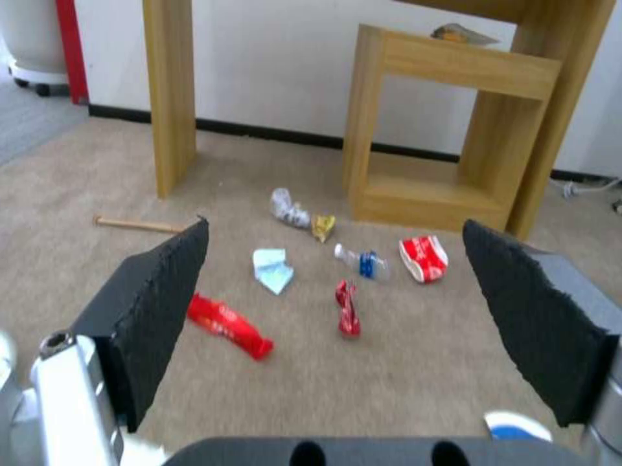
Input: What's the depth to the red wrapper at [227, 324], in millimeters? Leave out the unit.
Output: 660
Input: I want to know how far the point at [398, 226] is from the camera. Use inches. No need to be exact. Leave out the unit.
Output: 44
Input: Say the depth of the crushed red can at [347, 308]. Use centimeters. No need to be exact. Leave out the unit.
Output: 73
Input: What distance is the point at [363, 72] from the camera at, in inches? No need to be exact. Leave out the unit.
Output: 43
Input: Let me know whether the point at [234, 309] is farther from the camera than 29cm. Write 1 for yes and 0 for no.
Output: 1
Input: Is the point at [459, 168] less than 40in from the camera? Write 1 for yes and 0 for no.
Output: 0
